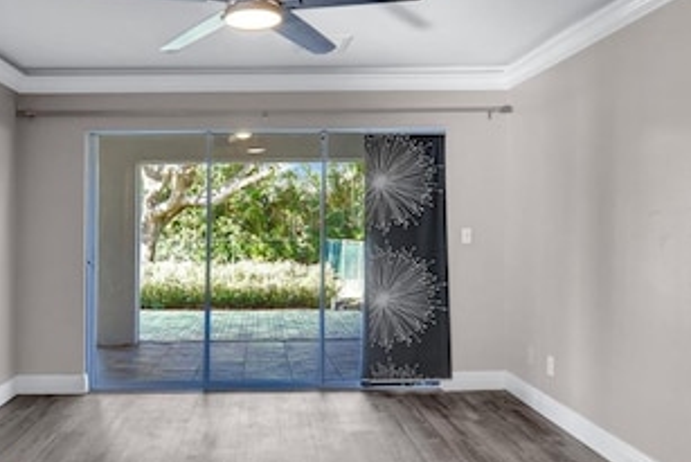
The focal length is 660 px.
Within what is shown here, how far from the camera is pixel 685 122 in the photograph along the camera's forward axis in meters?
3.30

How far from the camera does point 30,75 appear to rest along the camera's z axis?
4.88 meters

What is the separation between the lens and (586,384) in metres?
4.18

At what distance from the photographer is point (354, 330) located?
5.78 metres

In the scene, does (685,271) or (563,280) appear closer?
(685,271)

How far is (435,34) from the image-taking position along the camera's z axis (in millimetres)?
4285

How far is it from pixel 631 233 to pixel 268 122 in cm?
273

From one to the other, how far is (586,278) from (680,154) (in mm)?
1091

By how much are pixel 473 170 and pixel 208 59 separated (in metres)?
2.24

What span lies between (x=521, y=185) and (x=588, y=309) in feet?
4.24

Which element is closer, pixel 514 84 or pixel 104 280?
pixel 514 84

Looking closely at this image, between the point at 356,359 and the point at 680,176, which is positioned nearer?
the point at 680,176

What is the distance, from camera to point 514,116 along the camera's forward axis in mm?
5313

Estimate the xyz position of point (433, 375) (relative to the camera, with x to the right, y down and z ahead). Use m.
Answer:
(0.66, 1.14, 5.31)

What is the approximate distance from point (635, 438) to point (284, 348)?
3.46 m

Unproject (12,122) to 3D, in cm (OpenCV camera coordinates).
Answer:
(-259, -84, 485)

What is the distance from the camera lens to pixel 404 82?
206 inches

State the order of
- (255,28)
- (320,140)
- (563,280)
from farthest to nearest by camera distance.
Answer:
1. (320,140)
2. (563,280)
3. (255,28)

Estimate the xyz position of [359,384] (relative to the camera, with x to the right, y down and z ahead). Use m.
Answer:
(0.08, 1.23, 5.34)

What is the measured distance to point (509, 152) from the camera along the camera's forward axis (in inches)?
211

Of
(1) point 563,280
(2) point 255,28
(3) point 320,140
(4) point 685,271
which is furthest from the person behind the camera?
(3) point 320,140

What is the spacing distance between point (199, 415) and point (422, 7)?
3008 mm

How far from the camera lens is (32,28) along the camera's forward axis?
12.5 ft
